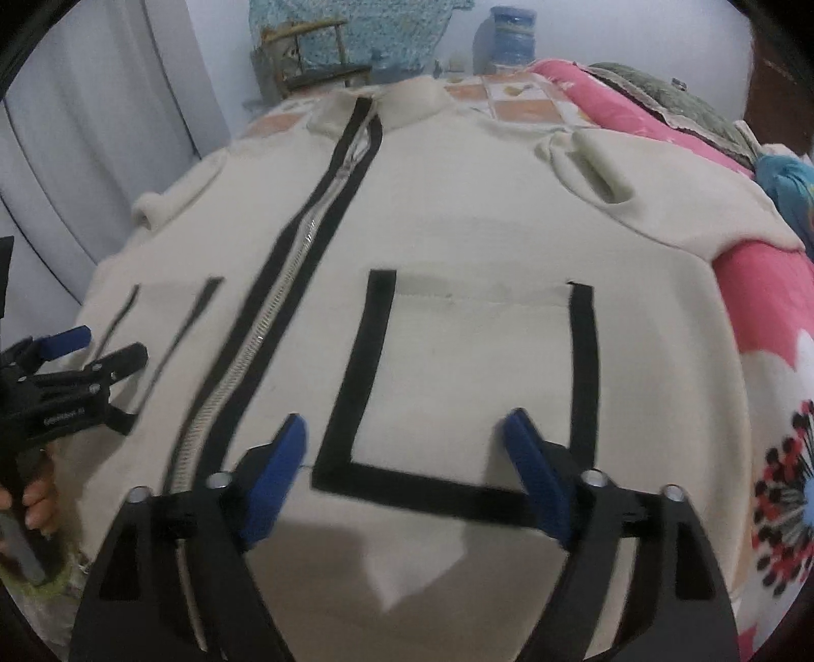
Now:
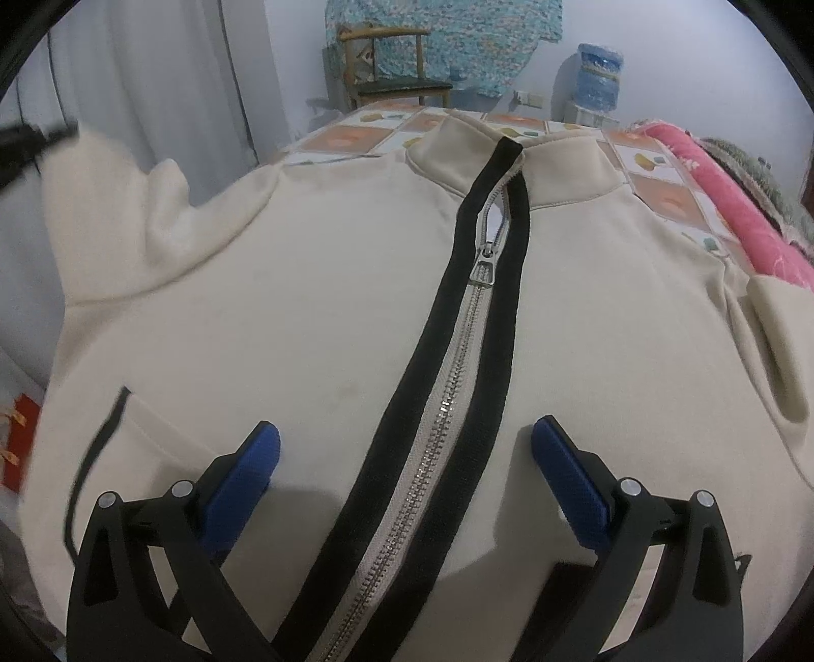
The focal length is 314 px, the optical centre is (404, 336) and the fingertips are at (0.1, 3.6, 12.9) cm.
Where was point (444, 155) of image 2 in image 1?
[329, 116]
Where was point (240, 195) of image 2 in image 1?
[200, 170]
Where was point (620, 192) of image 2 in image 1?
[455, 109]
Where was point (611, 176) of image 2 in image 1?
[444, 100]
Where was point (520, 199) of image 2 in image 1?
[377, 131]
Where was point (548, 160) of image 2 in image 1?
[393, 102]
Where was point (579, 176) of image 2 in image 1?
[417, 106]
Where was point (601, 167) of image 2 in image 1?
[436, 97]
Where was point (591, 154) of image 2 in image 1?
[427, 89]
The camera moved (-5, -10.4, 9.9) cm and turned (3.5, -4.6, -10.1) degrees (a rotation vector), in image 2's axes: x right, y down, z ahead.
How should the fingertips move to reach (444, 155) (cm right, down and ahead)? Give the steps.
Match in image 1: (329, 116)
Lens distortion: too large to triangulate
Depth ≈ 21.1 cm
Right of the camera ≈ 3.1 cm
Down from the camera ≈ -14.0 cm
Offset = (right, down, depth) − fingertips = (3.1, -14.0, 21.1) − (0.1, 3.6, 12.9) = (3.0, -17.6, 8.2) cm
Between the fingers? no
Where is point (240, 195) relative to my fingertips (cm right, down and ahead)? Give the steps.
Match in image 1: (200, 170)
Lens distortion: too large to triangulate
Depth ≈ 21.6 cm
Right of the camera ≈ -13.6 cm
Down from the camera ≈ -11.7 cm
Offset = (right, down, depth) − fingertips = (-13.6, -11.7, 21.6) − (0.1, 3.6, 12.9) = (-13.7, -15.3, 8.7) cm
Between the fingers? no
